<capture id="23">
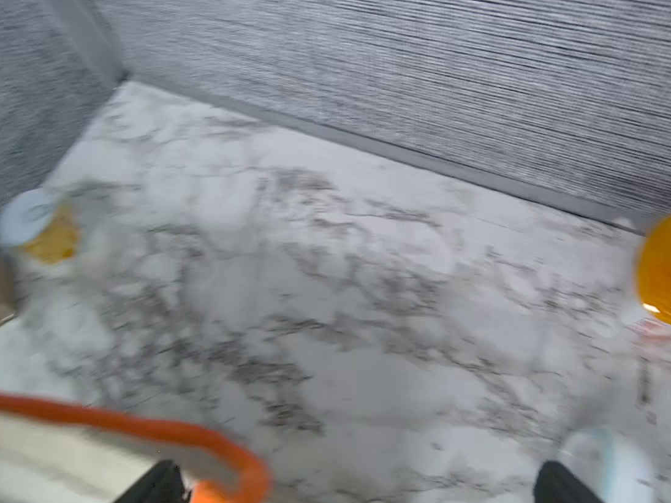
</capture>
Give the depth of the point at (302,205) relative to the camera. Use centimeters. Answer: About 55.1 cm.
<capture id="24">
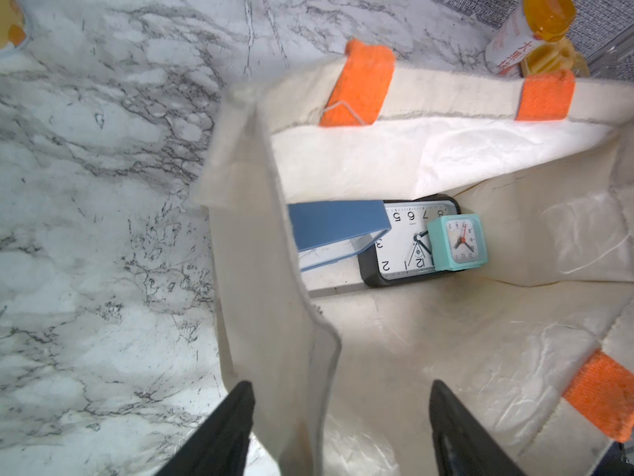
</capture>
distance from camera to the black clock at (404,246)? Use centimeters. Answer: About 32.5 cm.
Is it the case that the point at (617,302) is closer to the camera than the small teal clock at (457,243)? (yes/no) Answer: Yes.
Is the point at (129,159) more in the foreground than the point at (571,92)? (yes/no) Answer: No.
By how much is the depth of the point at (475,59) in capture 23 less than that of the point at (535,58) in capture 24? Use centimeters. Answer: 12.8 cm.
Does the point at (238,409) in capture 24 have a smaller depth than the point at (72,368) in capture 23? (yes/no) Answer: Yes.
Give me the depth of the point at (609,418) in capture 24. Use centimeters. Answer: About 14.8 cm.
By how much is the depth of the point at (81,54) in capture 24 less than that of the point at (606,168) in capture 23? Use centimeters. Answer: 8.7 cm.
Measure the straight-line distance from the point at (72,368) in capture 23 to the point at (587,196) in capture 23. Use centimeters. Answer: About 61.8 cm.
